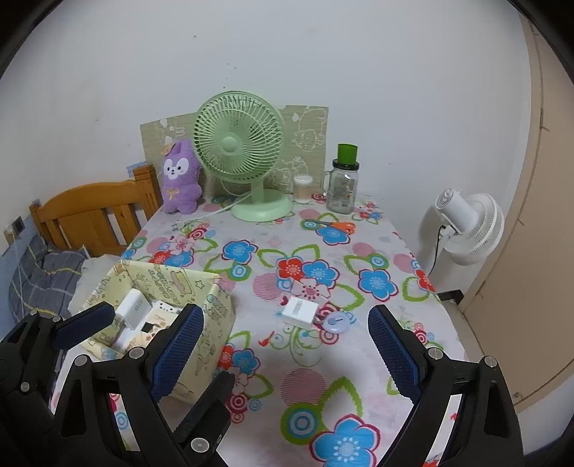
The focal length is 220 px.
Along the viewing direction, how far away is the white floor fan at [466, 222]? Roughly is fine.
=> 0.56 m.
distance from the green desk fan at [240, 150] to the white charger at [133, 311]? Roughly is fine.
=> 0.36 m.
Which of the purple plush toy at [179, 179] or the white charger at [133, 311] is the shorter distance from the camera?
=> The white charger.
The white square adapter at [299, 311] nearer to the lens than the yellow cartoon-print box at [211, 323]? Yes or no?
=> No.
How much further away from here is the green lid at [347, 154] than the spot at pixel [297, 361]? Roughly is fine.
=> 0.23 m.
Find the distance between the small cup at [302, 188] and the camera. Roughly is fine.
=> 0.62 m.
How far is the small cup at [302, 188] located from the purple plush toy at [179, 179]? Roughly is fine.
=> 0.35 m.
